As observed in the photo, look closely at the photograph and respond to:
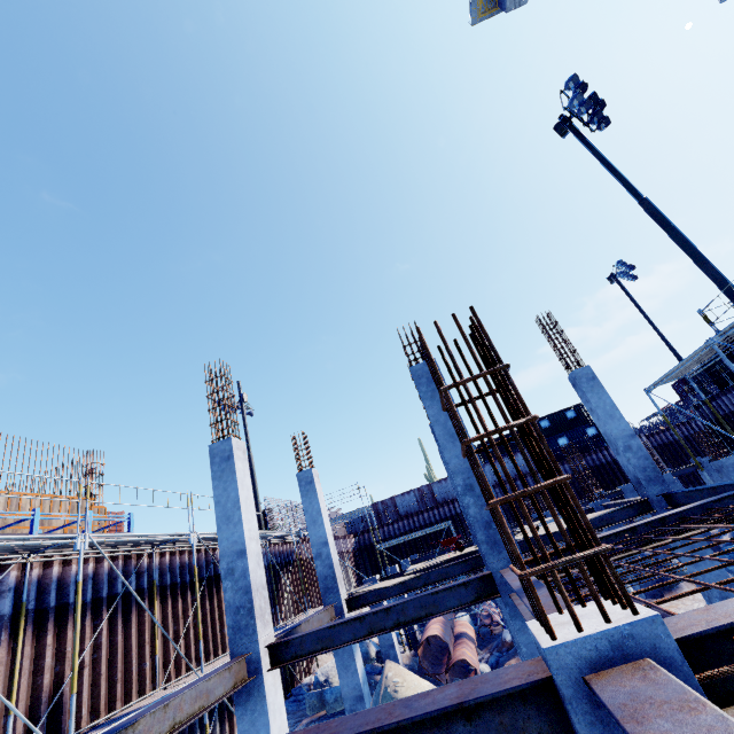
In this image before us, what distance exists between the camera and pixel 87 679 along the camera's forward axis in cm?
924

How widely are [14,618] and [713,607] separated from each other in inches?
497

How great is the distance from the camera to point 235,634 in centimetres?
685

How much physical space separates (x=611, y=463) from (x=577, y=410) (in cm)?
814

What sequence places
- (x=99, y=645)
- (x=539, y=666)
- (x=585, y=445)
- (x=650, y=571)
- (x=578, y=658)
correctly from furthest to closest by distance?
1. (x=585, y=445)
2. (x=99, y=645)
3. (x=650, y=571)
4. (x=539, y=666)
5. (x=578, y=658)

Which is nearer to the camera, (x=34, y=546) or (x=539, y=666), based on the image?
(x=539, y=666)

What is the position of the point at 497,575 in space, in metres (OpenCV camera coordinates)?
(2.22, 3.54, 6.25)

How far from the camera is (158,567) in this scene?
41.5ft

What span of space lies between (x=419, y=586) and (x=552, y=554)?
10063 mm

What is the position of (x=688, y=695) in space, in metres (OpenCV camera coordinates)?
(1.23, 1.26, 1.41)

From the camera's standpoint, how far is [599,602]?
1962 millimetres

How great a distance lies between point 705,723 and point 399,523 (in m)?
35.9

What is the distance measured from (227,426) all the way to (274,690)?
17.0 feet

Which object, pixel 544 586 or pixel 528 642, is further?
pixel 528 642

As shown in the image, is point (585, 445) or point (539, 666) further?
point (585, 445)

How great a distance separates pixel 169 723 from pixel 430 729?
484 centimetres

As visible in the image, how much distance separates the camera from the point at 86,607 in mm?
9812

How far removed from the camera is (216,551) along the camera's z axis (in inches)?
612

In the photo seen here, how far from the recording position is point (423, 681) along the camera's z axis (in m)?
7.72

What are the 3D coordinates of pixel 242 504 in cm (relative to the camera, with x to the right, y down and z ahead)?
(-268, 295, 791)

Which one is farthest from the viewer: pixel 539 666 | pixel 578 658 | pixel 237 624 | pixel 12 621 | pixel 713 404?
pixel 713 404

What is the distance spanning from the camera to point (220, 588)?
1499 centimetres

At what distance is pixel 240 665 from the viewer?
6.47 m
